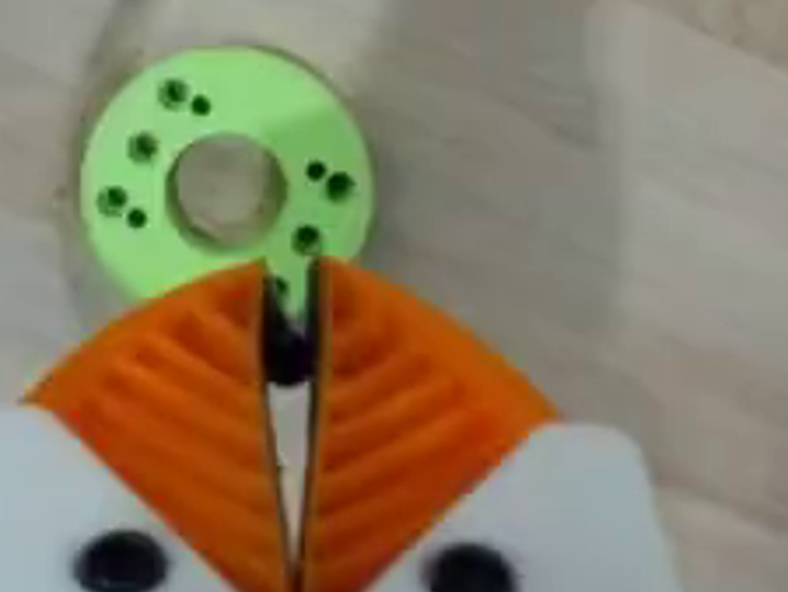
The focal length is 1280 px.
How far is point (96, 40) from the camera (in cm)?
39.9
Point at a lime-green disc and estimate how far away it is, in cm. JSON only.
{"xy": [222, 190], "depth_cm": 40.6}
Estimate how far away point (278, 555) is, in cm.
14.7
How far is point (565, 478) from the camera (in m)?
0.151
